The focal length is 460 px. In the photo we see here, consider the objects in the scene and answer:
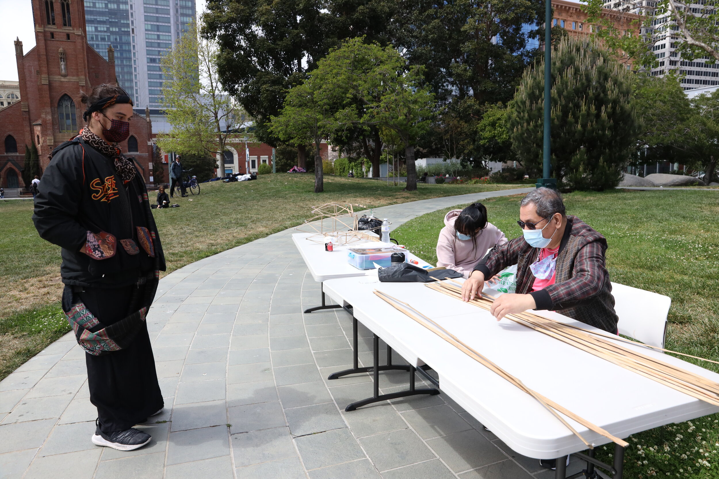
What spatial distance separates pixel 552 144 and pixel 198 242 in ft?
39.3

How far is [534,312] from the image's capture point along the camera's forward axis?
2.21 m

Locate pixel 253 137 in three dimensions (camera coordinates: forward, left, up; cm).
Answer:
(3052, 707, 681)

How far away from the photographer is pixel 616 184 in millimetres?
16047

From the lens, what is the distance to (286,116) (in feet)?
67.3

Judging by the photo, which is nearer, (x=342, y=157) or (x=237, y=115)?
(x=237, y=115)

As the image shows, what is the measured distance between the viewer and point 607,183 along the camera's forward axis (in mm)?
15867

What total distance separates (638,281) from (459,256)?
255 centimetres

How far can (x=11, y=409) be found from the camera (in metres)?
2.85

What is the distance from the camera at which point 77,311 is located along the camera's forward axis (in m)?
2.26

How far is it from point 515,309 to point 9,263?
30.9 ft

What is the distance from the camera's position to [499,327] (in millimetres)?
1989

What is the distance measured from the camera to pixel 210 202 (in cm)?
1950

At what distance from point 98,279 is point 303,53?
88.9 feet

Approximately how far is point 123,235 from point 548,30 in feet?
33.9

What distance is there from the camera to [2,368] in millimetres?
3521

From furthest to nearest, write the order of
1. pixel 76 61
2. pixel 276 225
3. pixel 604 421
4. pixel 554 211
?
1. pixel 76 61
2. pixel 276 225
3. pixel 554 211
4. pixel 604 421

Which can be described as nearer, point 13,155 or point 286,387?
point 286,387

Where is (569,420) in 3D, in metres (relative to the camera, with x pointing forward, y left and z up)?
(1.21, -0.56, -0.48)

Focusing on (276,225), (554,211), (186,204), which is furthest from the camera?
(186,204)

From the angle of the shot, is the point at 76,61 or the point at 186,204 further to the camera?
the point at 76,61

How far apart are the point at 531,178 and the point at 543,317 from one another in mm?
30921

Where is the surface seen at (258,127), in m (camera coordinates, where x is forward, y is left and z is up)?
(29.36, 6.47, 7.24)
